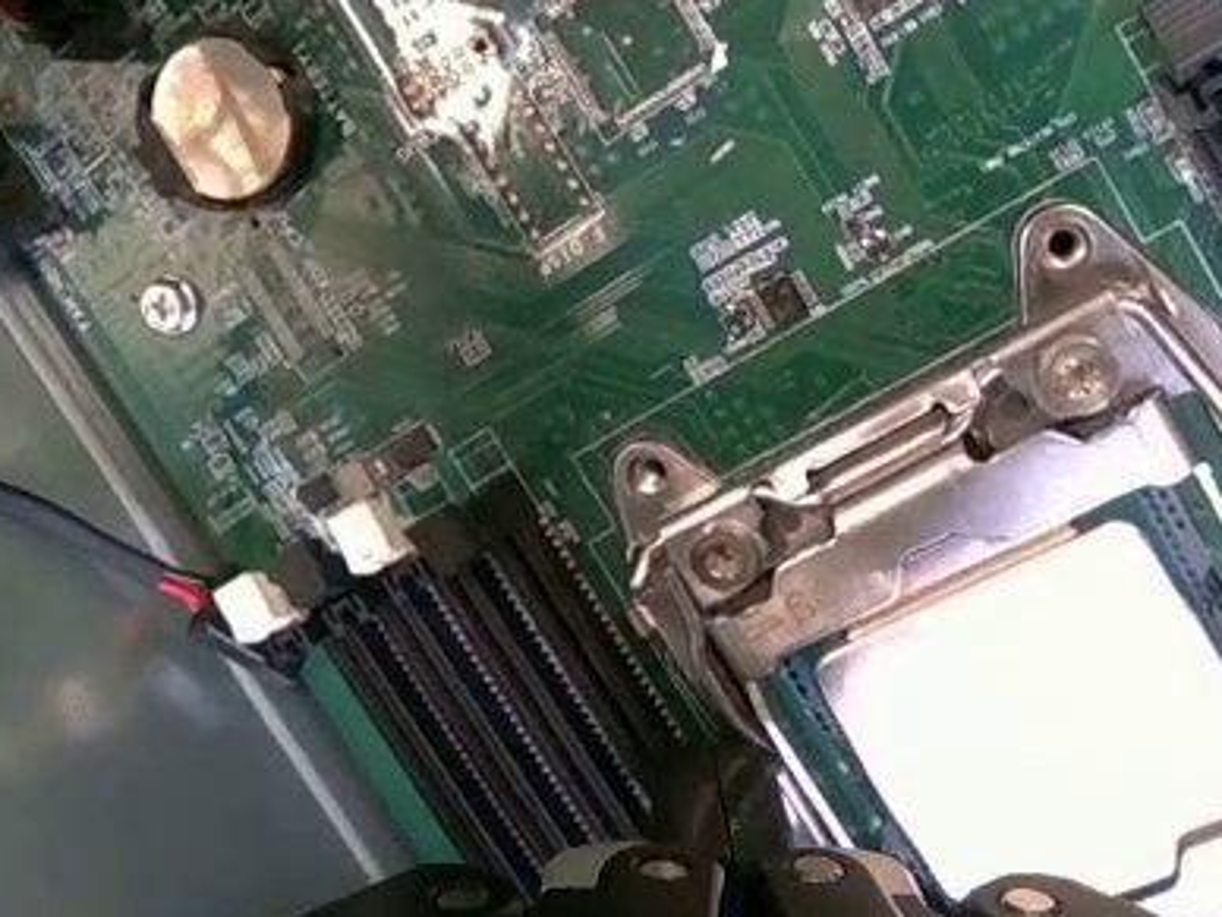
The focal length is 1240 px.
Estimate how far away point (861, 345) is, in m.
0.148
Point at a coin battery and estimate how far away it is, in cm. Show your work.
Location: (222, 118)
Opposite edges: (228, 39), (228, 209)
Size in the image = 209 - 39 = 170 px
Actual size ≈ 2.1 cm
Depth = focal length · actual size / size in the image = 1240 · 2.1 / 170 = 15.3 cm
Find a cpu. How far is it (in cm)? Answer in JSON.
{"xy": [1047, 710], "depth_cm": 14.6}
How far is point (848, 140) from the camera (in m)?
0.142
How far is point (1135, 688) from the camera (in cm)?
14.2
